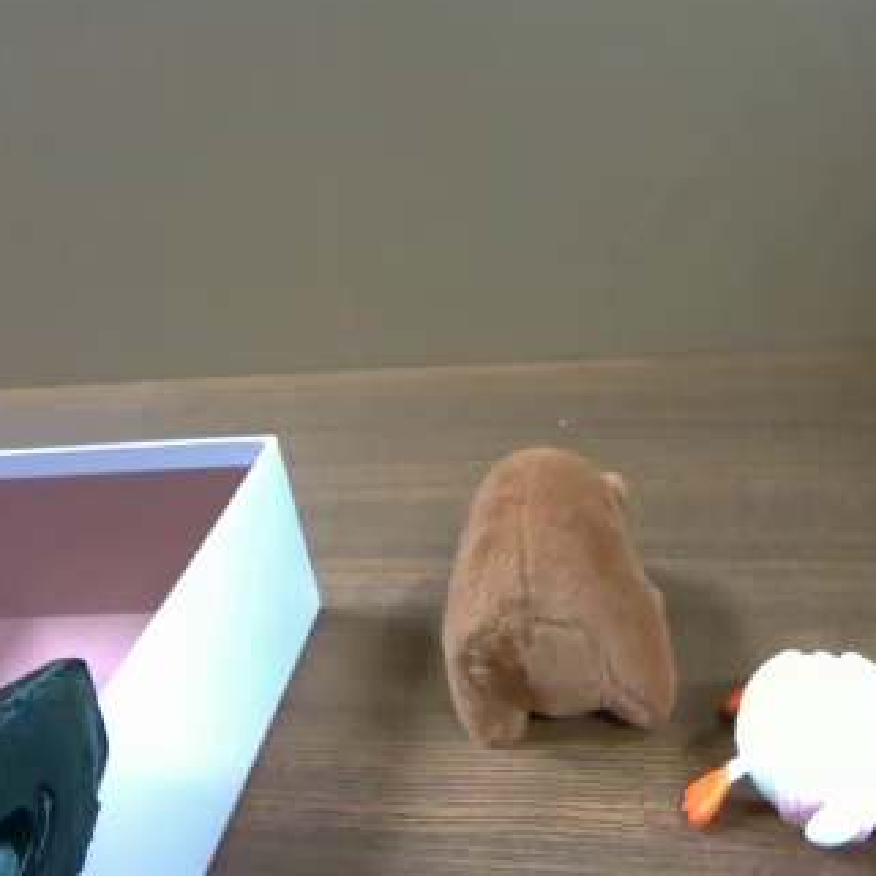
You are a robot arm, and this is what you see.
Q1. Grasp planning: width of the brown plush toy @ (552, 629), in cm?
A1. Maybe 7.2 centimeters.

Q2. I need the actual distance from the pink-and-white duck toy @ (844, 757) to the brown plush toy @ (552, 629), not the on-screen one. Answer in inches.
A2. Straight line: 3.9 inches.

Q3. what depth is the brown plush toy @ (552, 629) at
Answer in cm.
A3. Looks like 30.0 centimeters.

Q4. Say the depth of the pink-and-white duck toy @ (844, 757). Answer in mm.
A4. Depth: 264 millimeters.

